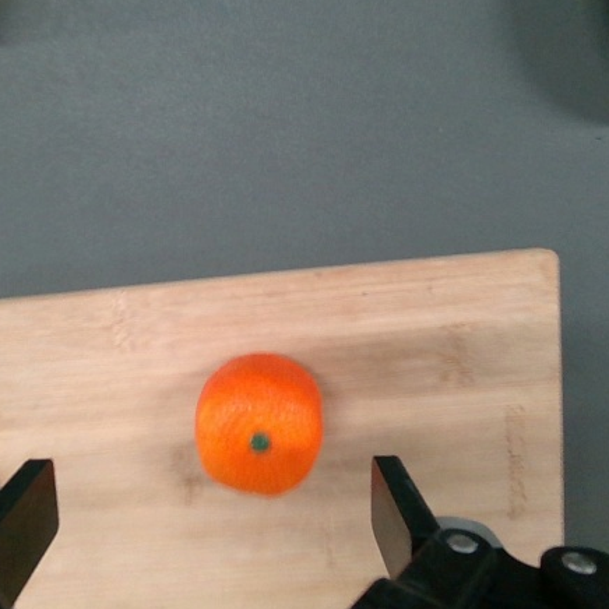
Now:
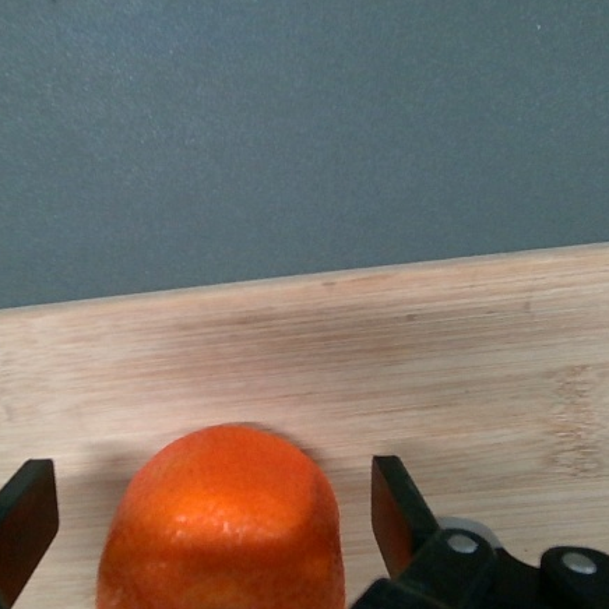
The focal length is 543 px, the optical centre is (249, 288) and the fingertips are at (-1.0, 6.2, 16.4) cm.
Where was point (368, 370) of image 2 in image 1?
[340, 324]
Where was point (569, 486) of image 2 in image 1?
[454, 393]
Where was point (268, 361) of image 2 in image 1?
[283, 318]
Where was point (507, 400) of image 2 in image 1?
[419, 342]
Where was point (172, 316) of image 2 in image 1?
[229, 291]
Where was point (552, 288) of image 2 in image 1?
[443, 278]
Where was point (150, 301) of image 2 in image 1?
[216, 282]
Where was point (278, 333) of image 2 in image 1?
[289, 302]
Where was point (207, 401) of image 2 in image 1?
[248, 340]
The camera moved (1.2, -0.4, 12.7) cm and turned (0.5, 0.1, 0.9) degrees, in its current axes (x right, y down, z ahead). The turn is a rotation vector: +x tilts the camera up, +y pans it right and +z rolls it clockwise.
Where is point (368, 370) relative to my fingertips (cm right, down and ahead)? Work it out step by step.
In image 1: (340, 324)
Lens distortion: small
Corrected for the turn = (340, 324) rotated by (-0.5, -0.1, -0.9) degrees = (340, 327)
Shift in y = 327 - 370 = -43 px
Pixels from centre = 327 - 288 = 39 px
Depth = (focal length * move down - pixels from centre * move ahead) / shift = (543 * (-0.4) - 39 * 12.7) / (-43) = (-217.2 - 495.3) / (-43) = -712.5 / (-43) = 16.6 cm
Right of the camera = (x - centre x) * depth / focal length = (368 - 249) * 16.6 / 543 = 3.6 cm
Down from the camera = (y - centre y) * depth / focal length = (370 - 288) * 16.6 / 543 = 2.5 cm
Offset = (right, down, depth) - fingertips = (3.6, 2.5, 16.6) - (-1.0, 6.2, 16.4) = (4.6, -3.7, 0.2) cm
Between the fingers? no
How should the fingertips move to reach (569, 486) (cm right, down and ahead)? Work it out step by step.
In image 1: (454, 393)
Lens distortion: small
Corrected for the turn = (454, 393) rotated by (-0.5, -0.1, -0.9) degrees = (455, 395)
Shift in x = 455 - 569 = -114 px
Pixels from centre = 455 - 249 = 206 px
Depth = (focal length * move right - pixels from centre * move ahead) / shift = (543 * 1.2 - 206 * 12.7) / (-114) = (651.6 - 2616.2) / (-114) = -1964.6 / (-114) = 17.2 cm
Right of the camera = (x - centre x) * depth / focal length = (569 - 249) * 17.2 / 543 = 10.1 cm
Down from the camera = (y - centre y) * depth / focal length = (486 - 288) * 17.2 / 543 = 6.3 cm
Offset = (right, down, depth) - fingertips = (10.1, 6.3, 17.2) - (-1.0, 6.2, 16.4) = (11.1, 0.1, 0.8) cm
Between the fingers? no
